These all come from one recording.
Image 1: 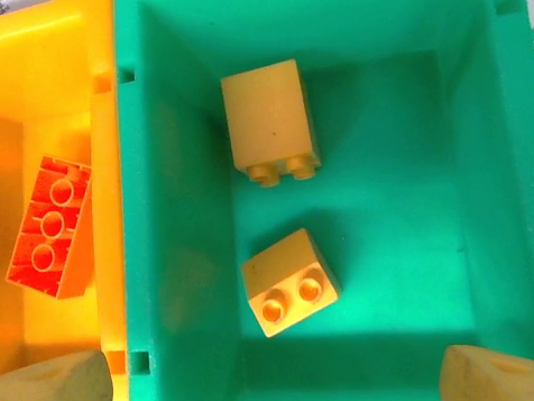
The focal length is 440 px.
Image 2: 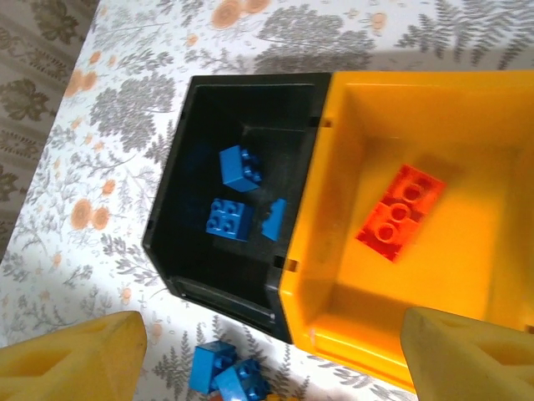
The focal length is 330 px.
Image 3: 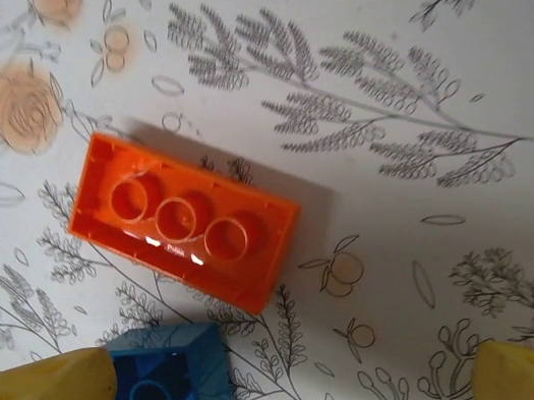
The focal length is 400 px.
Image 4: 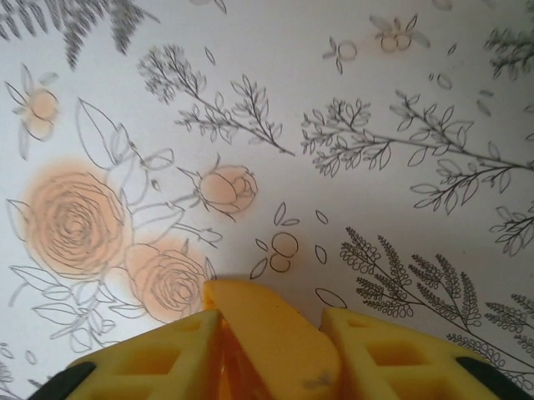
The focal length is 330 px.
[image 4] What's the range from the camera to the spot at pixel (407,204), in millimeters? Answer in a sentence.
The estimated depth of the spot at pixel (407,204) from the camera is 102 millimeters.

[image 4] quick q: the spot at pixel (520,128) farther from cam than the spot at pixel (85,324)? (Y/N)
N

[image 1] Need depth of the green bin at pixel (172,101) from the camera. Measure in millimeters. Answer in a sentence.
Relative to the camera, the green bin at pixel (172,101) sits at a depth of 154 millimeters.

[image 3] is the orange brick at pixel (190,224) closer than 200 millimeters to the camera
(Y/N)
Y

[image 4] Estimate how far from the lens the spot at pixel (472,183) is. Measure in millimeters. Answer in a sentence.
From where the picture was taken, the spot at pixel (472,183) is about 99 millimeters away.

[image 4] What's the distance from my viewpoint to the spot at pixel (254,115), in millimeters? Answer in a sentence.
The spot at pixel (254,115) is at a depth of 105 millimeters.

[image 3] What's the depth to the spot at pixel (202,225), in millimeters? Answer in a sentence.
The camera sees the spot at pixel (202,225) at a depth of 113 millimeters.

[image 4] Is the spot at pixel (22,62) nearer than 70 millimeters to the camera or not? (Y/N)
N

